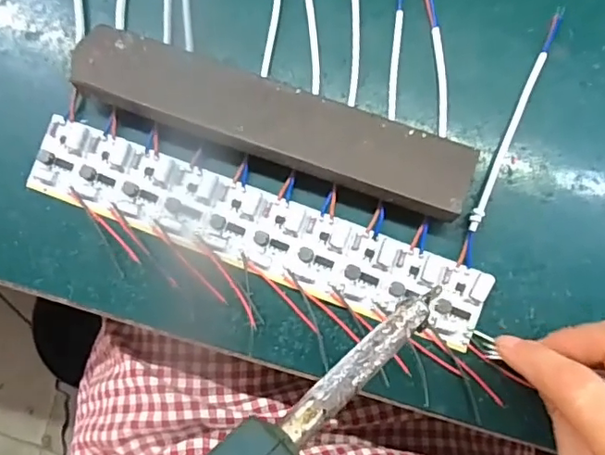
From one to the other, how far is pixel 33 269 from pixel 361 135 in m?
0.18

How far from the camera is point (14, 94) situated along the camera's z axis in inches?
11.77

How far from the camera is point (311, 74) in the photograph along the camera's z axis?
291mm

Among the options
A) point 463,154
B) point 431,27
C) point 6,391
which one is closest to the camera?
point 463,154

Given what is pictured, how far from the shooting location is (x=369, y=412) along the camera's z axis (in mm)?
350

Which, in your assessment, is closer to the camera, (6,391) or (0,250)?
(0,250)

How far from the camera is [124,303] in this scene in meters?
0.28

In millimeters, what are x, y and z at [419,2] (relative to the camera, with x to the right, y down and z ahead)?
(60, -116, 294)

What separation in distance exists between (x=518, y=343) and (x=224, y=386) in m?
0.18

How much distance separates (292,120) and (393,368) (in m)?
0.13

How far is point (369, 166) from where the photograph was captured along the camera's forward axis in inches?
10.41

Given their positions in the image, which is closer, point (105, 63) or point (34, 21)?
point (105, 63)

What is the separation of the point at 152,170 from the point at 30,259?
81 millimetres

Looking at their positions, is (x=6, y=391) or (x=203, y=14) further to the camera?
(x=6, y=391)

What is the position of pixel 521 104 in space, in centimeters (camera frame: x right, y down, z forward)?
(11.1, -6.2, 28.5)

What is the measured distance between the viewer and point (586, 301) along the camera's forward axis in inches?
10.79

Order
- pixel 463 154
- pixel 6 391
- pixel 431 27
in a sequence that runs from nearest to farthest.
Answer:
pixel 463 154 → pixel 431 27 → pixel 6 391

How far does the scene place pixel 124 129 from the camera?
29.0 centimetres

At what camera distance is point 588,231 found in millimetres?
276

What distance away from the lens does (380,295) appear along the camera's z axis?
0.28m

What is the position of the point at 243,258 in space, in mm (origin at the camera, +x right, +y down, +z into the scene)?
(-30, 16, 280)

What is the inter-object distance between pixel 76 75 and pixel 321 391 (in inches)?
7.59

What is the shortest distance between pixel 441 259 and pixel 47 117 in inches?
8.66
